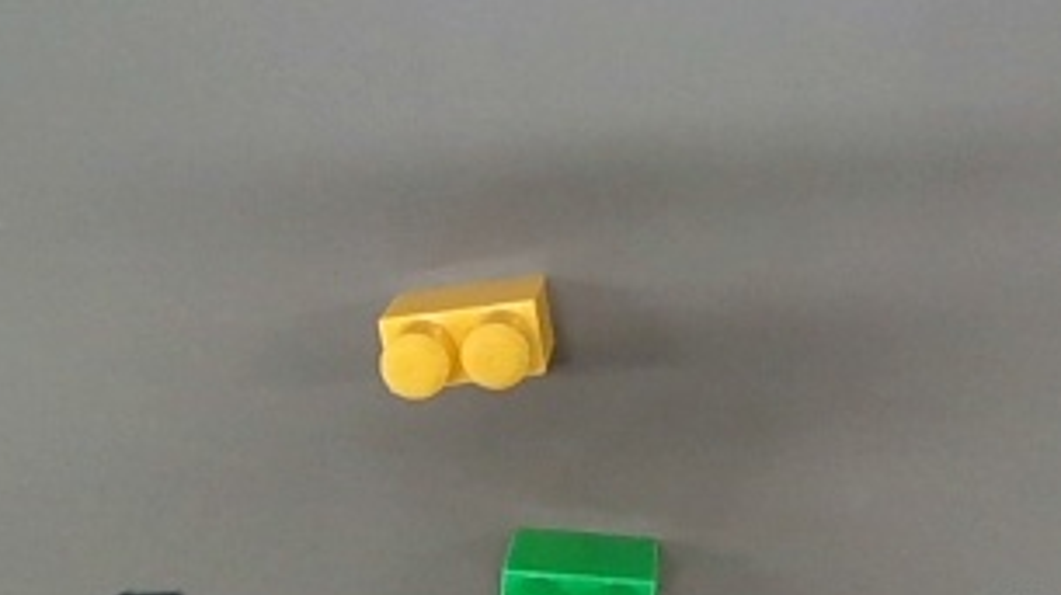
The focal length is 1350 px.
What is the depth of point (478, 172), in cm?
55.1
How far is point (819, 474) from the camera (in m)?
0.57
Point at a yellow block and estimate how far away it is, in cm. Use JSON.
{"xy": [453, 332], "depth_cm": 52.5}
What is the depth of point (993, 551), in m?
0.58
